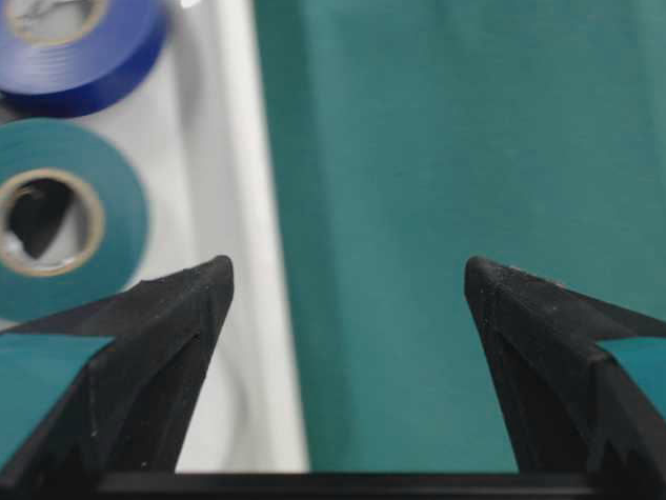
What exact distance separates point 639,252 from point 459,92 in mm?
84

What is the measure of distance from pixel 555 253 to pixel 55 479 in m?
0.190

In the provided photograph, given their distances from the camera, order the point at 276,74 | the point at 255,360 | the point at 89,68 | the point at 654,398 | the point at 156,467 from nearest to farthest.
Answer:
the point at 654,398 → the point at 156,467 → the point at 255,360 → the point at 89,68 → the point at 276,74

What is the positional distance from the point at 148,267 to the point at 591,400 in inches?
7.48

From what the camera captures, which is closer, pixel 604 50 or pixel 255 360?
pixel 255 360

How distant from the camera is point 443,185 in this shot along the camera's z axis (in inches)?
9.55

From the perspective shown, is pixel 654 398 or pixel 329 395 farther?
pixel 329 395

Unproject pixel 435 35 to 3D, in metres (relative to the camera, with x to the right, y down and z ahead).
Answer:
(0.038, -0.079, 0.247)

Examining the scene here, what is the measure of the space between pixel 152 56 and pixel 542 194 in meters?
0.151

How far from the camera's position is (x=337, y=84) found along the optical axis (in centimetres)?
25.1

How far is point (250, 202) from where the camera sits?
224 mm

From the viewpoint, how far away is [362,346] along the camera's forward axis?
0.792 feet

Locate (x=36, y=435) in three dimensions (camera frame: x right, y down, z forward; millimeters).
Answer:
(-40, 25, 90)

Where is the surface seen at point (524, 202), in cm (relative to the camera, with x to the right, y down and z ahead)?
(6.8, -1.7, 23.9)

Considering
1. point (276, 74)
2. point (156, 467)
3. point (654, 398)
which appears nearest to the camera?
point (654, 398)

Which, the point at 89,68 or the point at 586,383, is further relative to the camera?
the point at 89,68

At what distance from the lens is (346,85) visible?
25.0 cm

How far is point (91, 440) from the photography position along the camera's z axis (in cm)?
9.5

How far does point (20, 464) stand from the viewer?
88 mm

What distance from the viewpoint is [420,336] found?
23.9cm

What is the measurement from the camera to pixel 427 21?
9.77 inches

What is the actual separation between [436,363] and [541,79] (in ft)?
0.357

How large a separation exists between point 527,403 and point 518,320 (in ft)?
0.059
